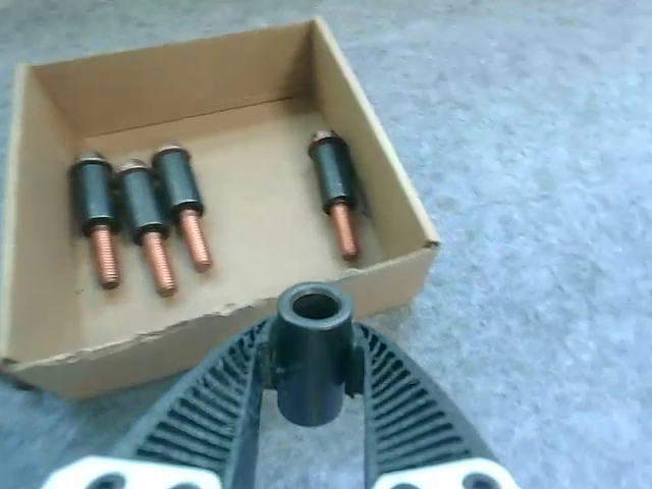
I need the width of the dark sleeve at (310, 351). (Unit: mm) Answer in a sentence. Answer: Edge to edge, the dark sleeve at (310, 351) spans 20 mm.
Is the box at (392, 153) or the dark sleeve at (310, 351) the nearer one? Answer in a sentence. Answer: Looking at the box at (392, 153) and the dark sleeve at (310, 351), the camera sits closer to the dark sleeve.
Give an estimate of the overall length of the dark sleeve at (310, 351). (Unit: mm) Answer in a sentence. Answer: From one end to the other, the dark sleeve at (310, 351) is roughly 40 mm.
